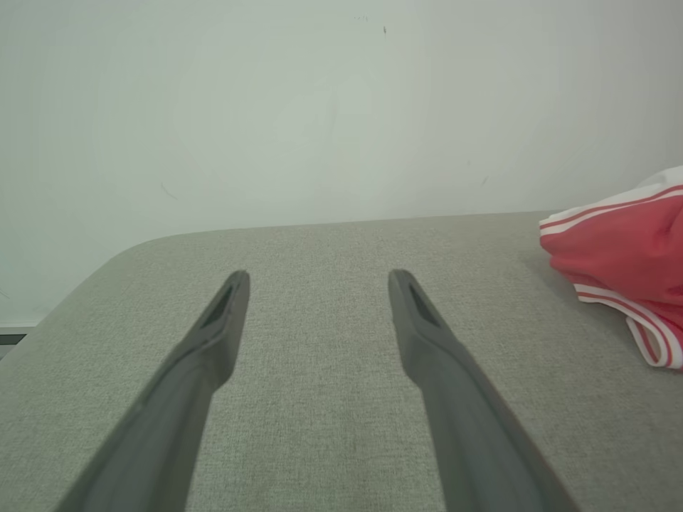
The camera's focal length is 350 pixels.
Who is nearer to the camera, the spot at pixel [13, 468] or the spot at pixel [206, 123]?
The spot at pixel [13, 468].
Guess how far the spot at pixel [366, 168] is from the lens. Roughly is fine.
About 25 inches from the camera.
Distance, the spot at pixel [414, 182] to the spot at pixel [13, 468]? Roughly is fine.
Estimated: 25 inches.
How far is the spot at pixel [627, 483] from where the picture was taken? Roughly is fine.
7 inches or so.
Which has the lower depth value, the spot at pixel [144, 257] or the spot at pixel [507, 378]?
Closer: the spot at pixel [507, 378]
